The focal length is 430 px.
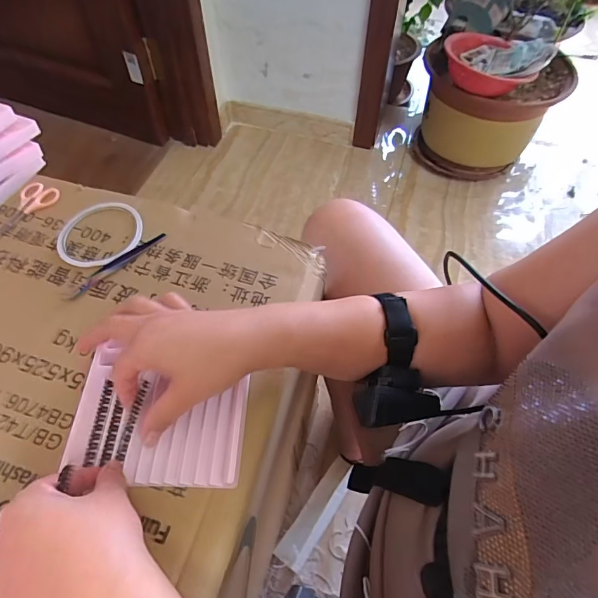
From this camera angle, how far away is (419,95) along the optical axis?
1832 millimetres

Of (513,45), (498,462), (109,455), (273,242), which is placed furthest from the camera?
(513,45)

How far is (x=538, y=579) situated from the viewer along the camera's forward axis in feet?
0.765

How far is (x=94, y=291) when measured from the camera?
449mm

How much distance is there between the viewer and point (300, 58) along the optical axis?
4.261 feet

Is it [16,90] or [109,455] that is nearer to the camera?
[109,455]

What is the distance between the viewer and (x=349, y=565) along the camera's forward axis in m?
0.392

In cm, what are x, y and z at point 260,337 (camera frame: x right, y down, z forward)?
(-3.0, 3.0, 33.4)

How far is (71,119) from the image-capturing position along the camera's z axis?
5.219ft

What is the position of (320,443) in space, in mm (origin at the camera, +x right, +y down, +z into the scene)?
(45, 297, 881)

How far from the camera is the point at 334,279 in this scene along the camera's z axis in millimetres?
573

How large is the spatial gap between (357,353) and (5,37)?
5.349 feet

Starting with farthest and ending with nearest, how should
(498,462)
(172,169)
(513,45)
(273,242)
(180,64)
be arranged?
(172,169), (180,64), (513,45), (273,242), (498,462)

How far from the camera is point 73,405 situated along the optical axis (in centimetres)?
38.4

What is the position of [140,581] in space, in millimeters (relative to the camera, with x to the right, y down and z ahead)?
(-88, 158, 239)

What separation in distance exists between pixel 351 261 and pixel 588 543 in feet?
1.307

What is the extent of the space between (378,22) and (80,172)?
132.0 centimetres

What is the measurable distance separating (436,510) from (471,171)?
1241mm

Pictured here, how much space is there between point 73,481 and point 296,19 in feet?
4.199

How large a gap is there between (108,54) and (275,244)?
1.150 metres

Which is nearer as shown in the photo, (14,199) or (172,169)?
(14,199)

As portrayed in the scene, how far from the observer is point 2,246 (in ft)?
1.583

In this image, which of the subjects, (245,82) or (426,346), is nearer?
(426,346)
